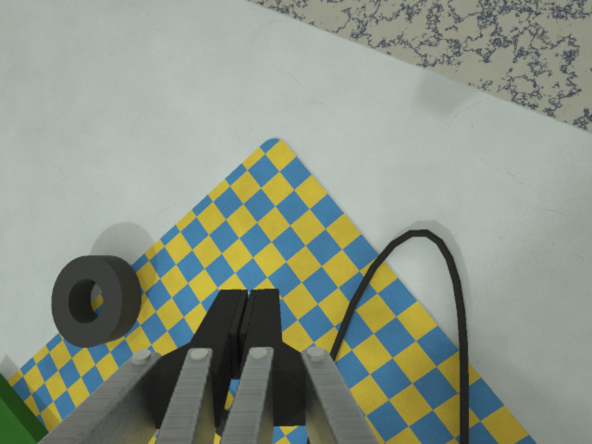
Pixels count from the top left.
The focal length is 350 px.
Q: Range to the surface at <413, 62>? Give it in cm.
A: Approximately 89.1 centimetres
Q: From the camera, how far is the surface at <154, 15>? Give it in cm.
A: Approximately 28.1 centimetres
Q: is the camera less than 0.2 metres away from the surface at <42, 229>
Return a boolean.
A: False
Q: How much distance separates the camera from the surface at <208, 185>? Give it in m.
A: Approximately 0.251 metres
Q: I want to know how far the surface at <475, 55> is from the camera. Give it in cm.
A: Approximately 84.8 centimetres
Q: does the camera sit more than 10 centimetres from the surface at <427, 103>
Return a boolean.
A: True
